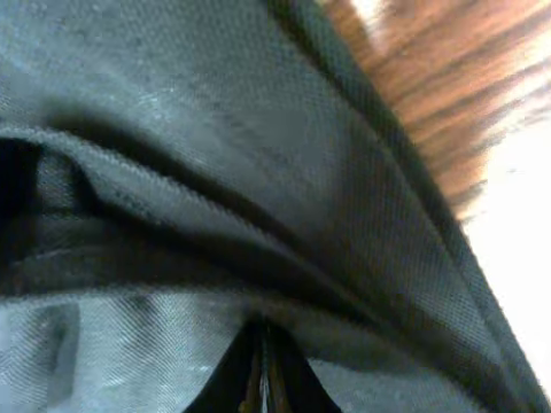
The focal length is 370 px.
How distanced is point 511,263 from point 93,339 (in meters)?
0.101

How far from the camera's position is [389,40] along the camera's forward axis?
0.201 ft

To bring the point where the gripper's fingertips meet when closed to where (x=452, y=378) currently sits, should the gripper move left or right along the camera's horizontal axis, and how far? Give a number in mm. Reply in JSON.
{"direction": "right", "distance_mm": 44}

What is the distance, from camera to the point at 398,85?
0.210 ft

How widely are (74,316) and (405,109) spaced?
0.309ft

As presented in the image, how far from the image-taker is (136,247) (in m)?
0.087

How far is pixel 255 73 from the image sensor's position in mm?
67

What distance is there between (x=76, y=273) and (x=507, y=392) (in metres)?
0.102

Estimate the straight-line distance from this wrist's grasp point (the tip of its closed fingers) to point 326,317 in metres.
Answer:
0.021

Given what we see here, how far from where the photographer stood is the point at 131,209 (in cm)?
8.5

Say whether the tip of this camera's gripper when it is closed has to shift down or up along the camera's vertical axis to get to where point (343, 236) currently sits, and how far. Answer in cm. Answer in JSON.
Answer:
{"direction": "up", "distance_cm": 2.8}

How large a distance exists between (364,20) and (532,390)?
8.9 cm

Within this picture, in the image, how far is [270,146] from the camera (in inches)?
2.90

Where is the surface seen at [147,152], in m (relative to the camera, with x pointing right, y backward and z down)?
(-0.027, -0.079, -0.012)

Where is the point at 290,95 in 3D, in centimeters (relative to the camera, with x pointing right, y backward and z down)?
(0.3, -6.9, -2.0)

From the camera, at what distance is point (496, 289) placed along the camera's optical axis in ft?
0.255

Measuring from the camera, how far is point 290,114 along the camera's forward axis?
0.070 metres

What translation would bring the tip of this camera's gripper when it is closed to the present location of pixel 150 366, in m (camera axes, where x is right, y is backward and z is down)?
(-0.030, -0.003, 0.008)

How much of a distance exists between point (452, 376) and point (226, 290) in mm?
55

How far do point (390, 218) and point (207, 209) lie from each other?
0.038 metres

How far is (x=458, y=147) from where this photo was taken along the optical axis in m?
0.066

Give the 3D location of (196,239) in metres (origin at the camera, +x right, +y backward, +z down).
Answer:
(-0.018, -0.085, 0.007)
